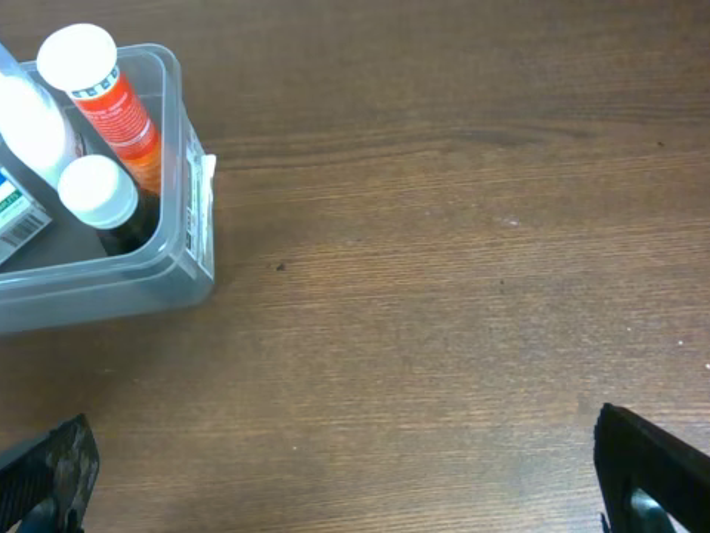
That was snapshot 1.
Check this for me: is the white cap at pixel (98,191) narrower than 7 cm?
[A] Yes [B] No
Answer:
[A]
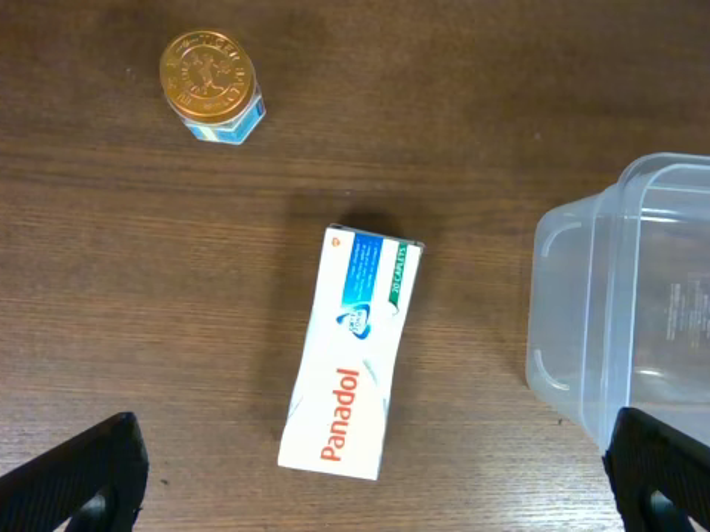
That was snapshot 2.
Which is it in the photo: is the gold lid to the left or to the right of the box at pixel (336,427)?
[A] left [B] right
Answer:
[A]
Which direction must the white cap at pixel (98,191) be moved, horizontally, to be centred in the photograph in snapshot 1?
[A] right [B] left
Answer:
[A]
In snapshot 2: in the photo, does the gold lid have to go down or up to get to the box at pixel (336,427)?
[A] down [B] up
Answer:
[A]
